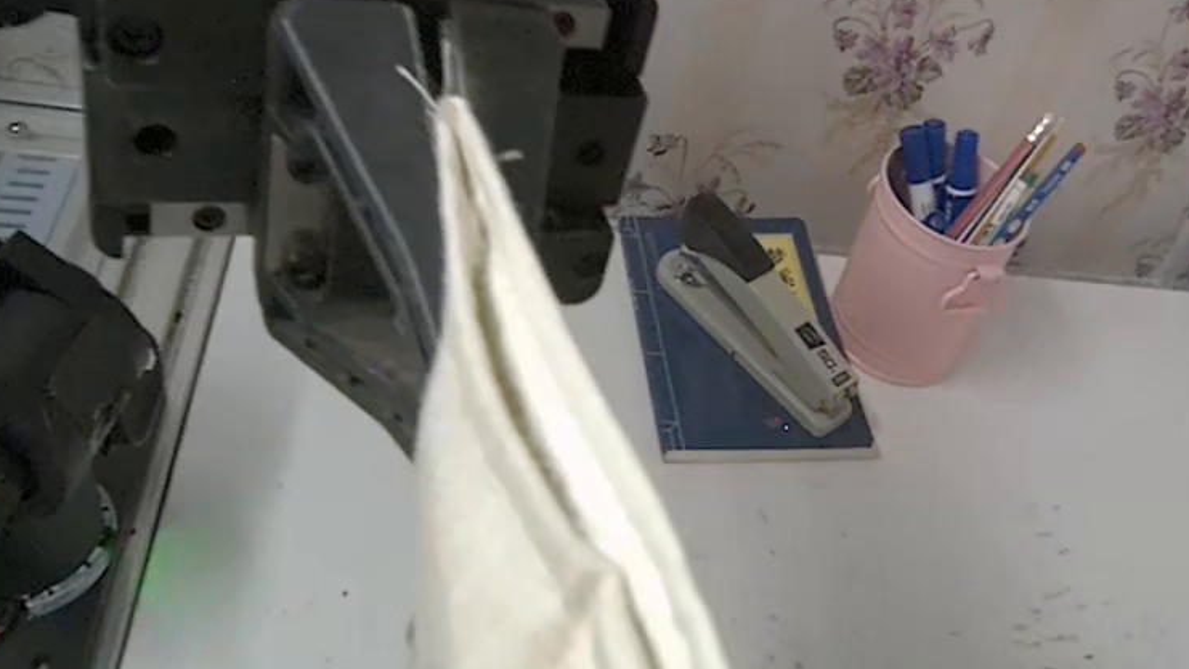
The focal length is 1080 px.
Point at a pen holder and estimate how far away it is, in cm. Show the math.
Pixel: (910, 299)
Edge pixels: (853, 249), (976, 326)
Size in pixels = √((976 - 853)² + (326 - 249)²) = 145 px
Actual size ≈ 8.5 cm
Distance from the camera = focal length · actual size / size in pixels = 1080 · 8.5 / 145 = 63.3 cm
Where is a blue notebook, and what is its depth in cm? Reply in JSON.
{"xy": [718, 411], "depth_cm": 62.8}
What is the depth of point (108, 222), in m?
0.202
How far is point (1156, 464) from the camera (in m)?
0.706
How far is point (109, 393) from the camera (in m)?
0.415
